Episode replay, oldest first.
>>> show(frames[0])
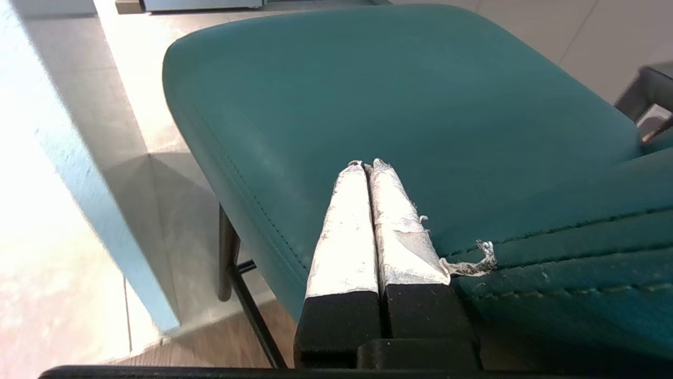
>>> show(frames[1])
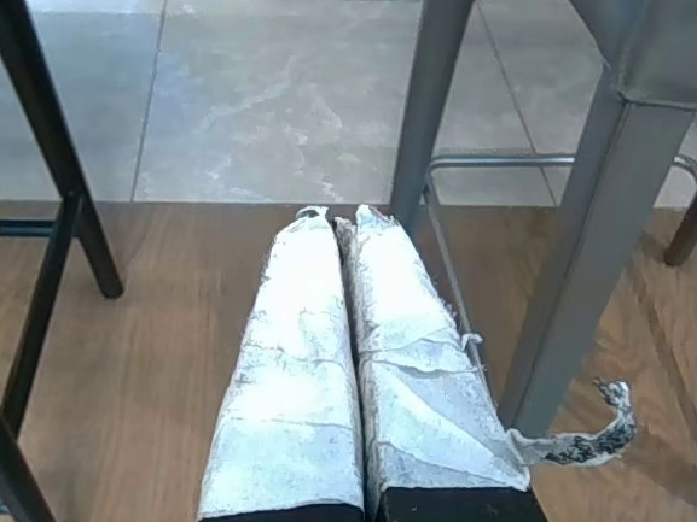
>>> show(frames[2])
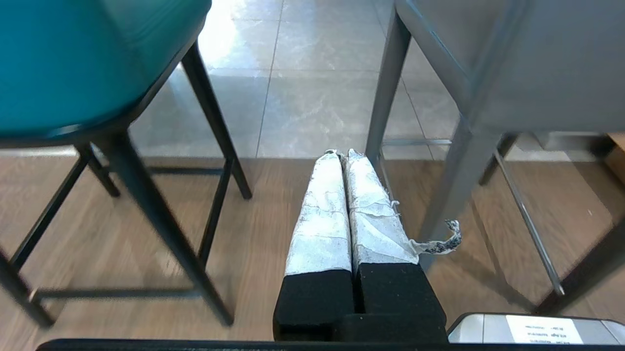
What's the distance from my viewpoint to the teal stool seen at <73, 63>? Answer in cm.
27.8 centimeters
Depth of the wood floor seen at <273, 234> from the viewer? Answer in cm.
88.2 centimeters
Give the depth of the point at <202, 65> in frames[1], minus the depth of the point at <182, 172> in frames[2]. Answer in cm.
51.7 centimeters
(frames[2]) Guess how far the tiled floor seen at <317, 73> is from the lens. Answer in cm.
147.7 centimeters
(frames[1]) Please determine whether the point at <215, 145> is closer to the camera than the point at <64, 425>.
no
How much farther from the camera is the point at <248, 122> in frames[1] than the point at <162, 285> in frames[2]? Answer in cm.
47.5 centimeters
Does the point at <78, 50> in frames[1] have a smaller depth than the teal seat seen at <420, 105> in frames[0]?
no
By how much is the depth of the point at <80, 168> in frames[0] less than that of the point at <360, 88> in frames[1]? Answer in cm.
95.7 centimeters
